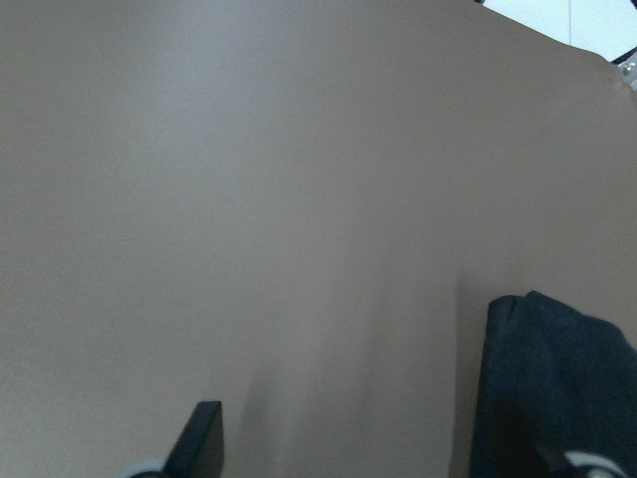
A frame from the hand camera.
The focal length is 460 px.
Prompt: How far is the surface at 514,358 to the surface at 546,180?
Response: 0.119 metres

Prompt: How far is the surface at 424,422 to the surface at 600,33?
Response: 0.429 metres

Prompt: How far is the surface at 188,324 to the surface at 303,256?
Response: 0.057 metres

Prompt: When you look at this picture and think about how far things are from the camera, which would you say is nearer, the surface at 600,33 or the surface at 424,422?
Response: the surface at 424,422

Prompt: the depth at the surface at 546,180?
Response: 0.271 metres

